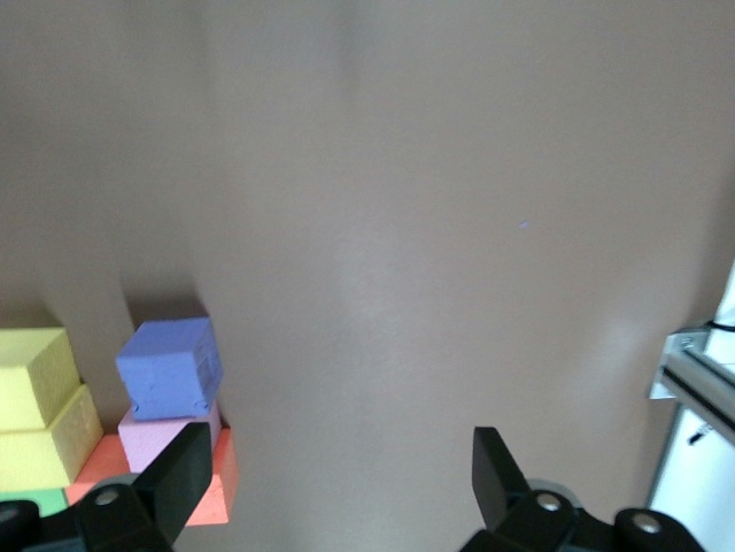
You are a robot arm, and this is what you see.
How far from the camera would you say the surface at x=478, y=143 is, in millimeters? The surface at x=478, y=143 sits about 357 millimeters away.
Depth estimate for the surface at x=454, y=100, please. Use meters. The camera is 0.343 meters from the surface at x=454, y=100.
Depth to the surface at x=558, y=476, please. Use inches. The camera is 20.2 inches from the surface at x=558, y=476.
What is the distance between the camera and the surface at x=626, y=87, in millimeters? Somewhere near 353 millimeters.
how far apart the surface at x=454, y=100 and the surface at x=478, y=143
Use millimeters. Close to 39 millimeters.
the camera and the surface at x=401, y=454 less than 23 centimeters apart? No.
